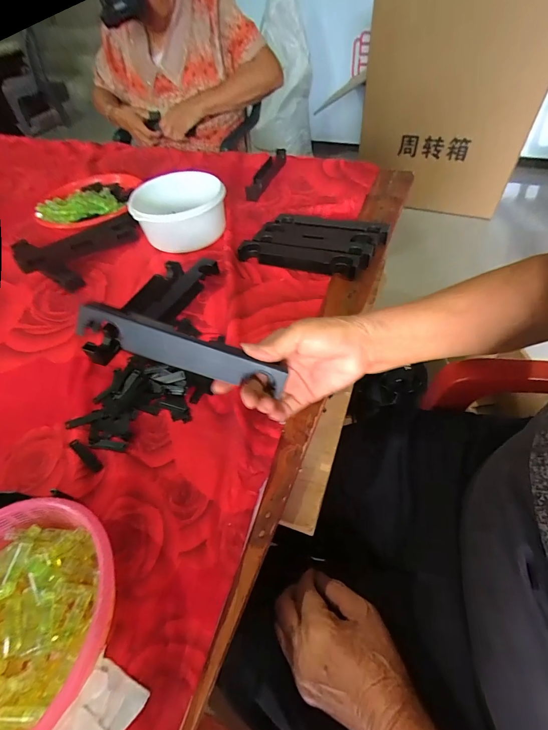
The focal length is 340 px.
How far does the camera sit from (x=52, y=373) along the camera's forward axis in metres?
0.449

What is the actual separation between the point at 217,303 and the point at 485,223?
1314 mm

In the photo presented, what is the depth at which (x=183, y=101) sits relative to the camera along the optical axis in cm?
90.1

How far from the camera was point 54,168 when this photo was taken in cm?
88.9

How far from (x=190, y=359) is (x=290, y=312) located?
20.5 centimetres

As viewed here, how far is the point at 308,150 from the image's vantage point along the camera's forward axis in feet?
6.055

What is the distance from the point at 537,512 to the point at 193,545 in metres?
0.264

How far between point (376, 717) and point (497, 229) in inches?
61.48

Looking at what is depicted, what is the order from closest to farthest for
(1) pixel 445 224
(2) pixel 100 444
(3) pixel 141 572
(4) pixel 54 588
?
(4) pixel 54 588 → (3) pixel 141 572 → (2) pixel 100 444 → (1) pixel 445 224

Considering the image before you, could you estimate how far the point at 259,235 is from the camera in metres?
0.578

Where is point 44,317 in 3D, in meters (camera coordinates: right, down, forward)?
(-0.354, -0.073, 0.519)

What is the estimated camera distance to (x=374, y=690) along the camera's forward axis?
0.262m

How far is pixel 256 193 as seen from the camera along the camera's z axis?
2.280 feet

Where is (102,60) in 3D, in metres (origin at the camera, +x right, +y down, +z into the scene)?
(-0.486, -0.862, 0.953)

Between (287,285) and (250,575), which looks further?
(287,285)

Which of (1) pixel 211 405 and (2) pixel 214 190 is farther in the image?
(2) pixel 214 190

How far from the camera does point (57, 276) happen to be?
1.796ft

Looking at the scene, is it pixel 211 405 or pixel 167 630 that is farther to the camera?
pixel 211 405

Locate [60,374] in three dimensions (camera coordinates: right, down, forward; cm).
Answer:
(-28.2, 1.3, 44.5)

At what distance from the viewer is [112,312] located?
0.304m

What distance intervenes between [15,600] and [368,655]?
28.8 centimetres

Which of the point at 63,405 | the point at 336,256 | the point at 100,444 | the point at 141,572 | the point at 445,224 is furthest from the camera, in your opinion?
the point at 445,224

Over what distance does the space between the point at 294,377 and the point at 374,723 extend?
11.03 inches
